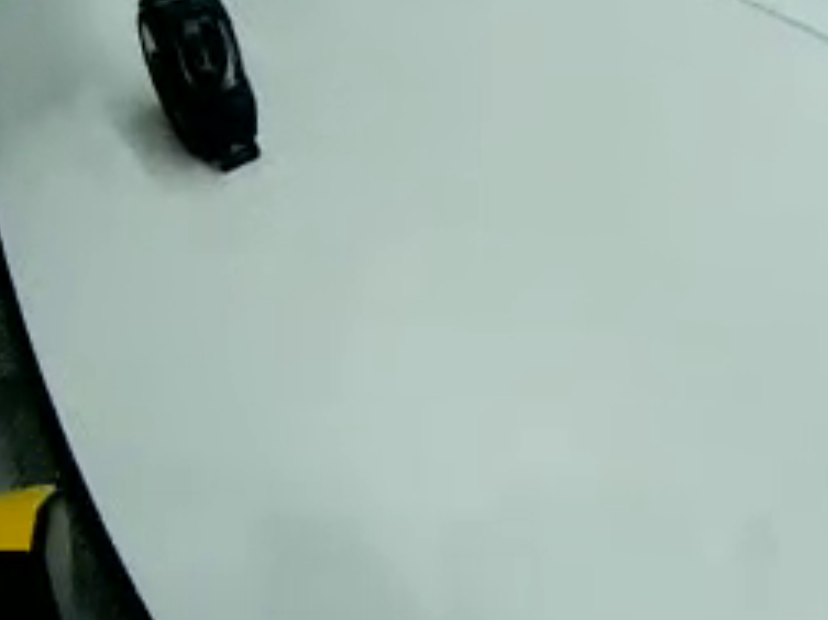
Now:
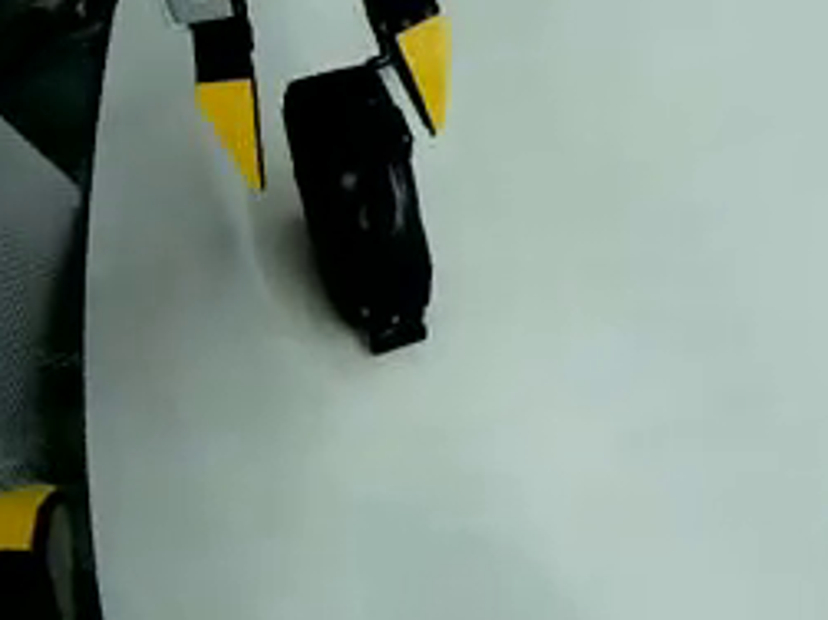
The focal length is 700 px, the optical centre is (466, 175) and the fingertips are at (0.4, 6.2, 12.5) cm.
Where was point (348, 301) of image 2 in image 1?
[198, 139]
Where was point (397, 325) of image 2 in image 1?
[237, 150]
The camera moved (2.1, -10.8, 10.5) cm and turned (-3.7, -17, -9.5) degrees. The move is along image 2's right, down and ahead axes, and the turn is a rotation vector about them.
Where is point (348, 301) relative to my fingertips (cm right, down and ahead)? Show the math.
Same point in image 1: (198, 139)
Lens distortion: small
Corrected for the turn = (198, 139) rotated by (3.7, 17, 9.5) degrees = (428, 72)
Shift in y = 72 - 301 = -229 px
Pixels from centre = 72 - 175 = -103 px
Depth = (focal length * move down - pixels from centre * move ahead) / shift = (700 * (-10.8) - (-103) * 10.5) / (-229) = (-7560 - (-1081.5)) / (-229) = -6478.5 / (-229) = 28.3 cm
Right of the camera ~ -4.9 cm
Down from the camera ~ 5.2 cm
Offset = (right, down, depth) - fingertips = (-4.9, 5.2, 28.3) - (0.4, 6.2, 12.5) = (-5.3, -1.0, 15.8) cm
If I closed now, would that point be between the fingertips? no
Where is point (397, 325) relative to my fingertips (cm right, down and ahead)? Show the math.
Same point in image 1: (237, 150)
Lens distortion: small
Corrected for the turn = (237, 150) rotated by (3.7, 17, 9.5) degrees = (461, 88)
Shift in y = 88 - 325 = -237 px
Pixels from centre = 88 - 175 = -87 px
Depth = (focal length * move down - pixels from centre * move ahead) / shift = (700 * (-10.8) - (-87) * 10.5) / (-237) = (-7560 - (-913.5)) / (-237) = -6646.5 / (-237) = 28.0 cm
Right of the camera = (x - centre x) * depth / focal length = (397 - 466) * 28.0 / 700 = -2.8 cm
Down from the camera = (y - centre y) * depth / focal length = (325 - 175) * 28.0 / 700 = 6.0 cm
Offset = (right, down, depth) - fingertips = (-2.8, 6.0, 28.0) - (0.4, 6.2, 12.5) = (-3.2, -0.2, 15.5) cm
If I closed now, would that point be between the fingertips? no
